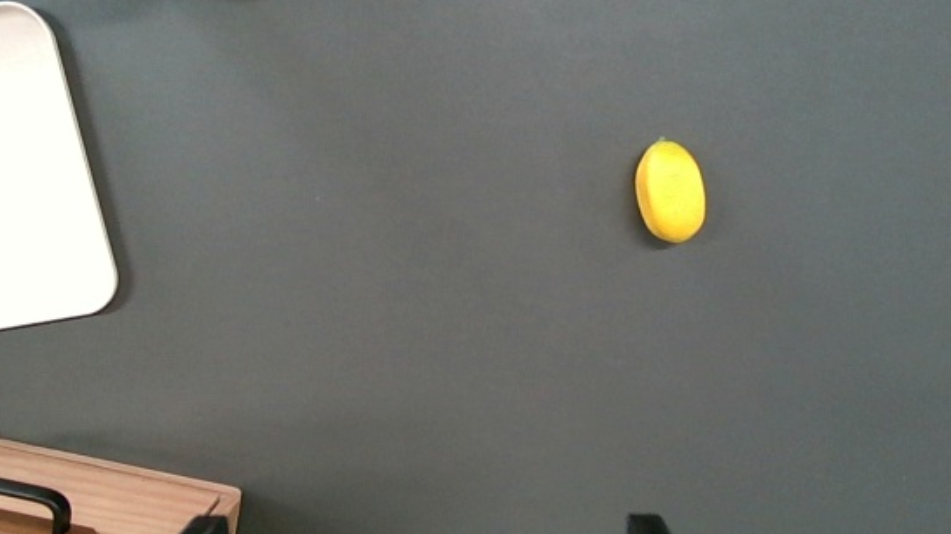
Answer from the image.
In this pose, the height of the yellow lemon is 1.7 inches.
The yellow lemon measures 2.1 inches across.
